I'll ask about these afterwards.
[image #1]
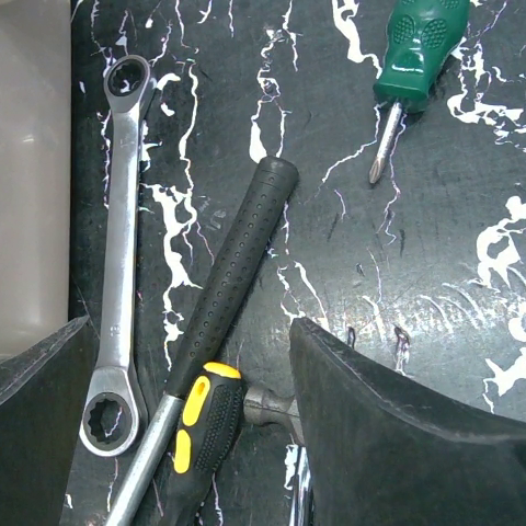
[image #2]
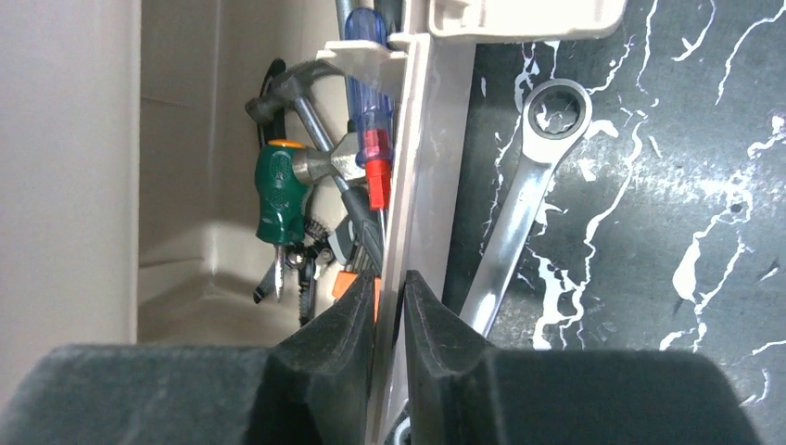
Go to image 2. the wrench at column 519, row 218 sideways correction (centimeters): right: 6.8
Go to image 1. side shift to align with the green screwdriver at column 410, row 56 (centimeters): right: 10.1
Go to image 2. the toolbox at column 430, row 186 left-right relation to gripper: right
